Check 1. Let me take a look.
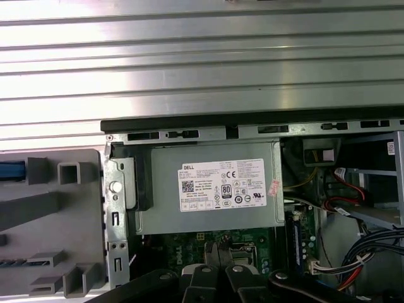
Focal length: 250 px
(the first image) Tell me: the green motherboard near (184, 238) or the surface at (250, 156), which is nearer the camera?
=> The surface at (250, 156)
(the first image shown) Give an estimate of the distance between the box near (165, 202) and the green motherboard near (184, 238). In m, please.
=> Approx. 0.157 metres
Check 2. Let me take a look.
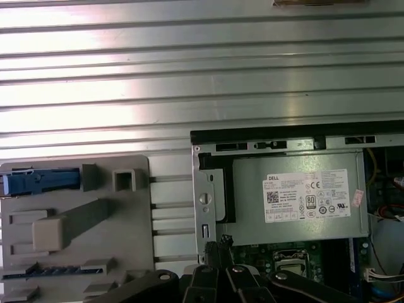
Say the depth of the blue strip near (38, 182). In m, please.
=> Approx. 0.244 metres
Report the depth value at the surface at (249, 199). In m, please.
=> Approx. 0.218 metres
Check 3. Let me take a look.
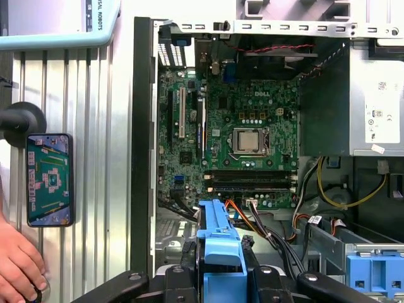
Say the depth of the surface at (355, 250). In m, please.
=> Approx. 0.291 metres
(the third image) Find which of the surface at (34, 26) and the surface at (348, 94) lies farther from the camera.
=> The surface at (34, 26)
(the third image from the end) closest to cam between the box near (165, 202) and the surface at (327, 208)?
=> The box near (165, 202)
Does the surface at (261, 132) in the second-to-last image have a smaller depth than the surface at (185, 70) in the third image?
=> Yes
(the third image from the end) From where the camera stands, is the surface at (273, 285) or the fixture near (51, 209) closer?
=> The surface at (273, 285)
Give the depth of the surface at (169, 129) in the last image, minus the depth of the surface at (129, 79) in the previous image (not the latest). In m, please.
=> 0.056 metres
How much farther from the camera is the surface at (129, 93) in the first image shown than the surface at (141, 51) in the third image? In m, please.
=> 0.098 metres
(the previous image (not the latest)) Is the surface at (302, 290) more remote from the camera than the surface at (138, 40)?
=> No
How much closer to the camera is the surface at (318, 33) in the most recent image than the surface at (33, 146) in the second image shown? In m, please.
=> 0.085 metres
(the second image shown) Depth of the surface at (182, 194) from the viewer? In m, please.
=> Approx. 0.373 metres
